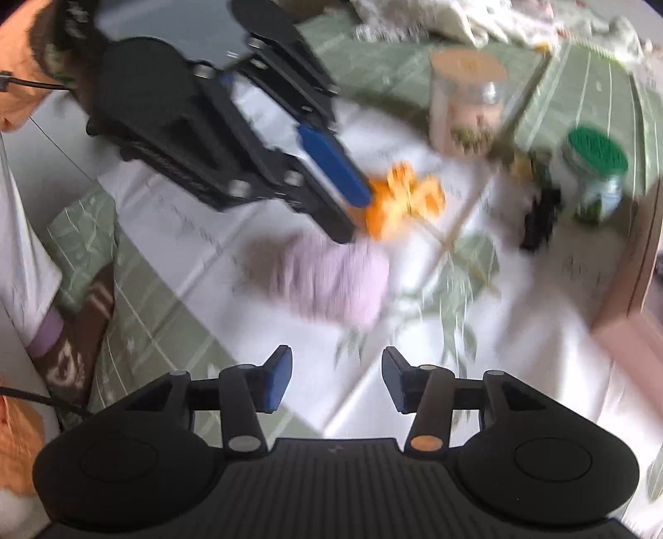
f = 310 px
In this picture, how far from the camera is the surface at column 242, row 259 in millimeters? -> The surface at column 242, row 259 sits 272 mm from the camera.
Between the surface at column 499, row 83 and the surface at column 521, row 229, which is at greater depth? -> Between the surface at column 499, row 83 and the surface at column 521, row 229, the more distant from the lens is the surface at column 521, row 229.
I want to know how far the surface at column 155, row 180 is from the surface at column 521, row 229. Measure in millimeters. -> The real-world distance between the surface at column 155, row 180 and the surface at column 521, row 229 is approximately 432 mm.
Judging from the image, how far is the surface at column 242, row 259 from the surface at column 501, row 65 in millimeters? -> The Euclidean distance from the surface at column 242, row 259 to the surface at column 501, row 65 measures 298 mm.
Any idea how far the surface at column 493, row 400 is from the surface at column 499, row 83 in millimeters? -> Measured in 3D, the distance from the surface at column 493, row 400 to the surface at column 499, row 83 is 244 mm.
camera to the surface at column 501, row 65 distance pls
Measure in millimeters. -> The depth at the surface at column 501, row 65 is 196 mm.
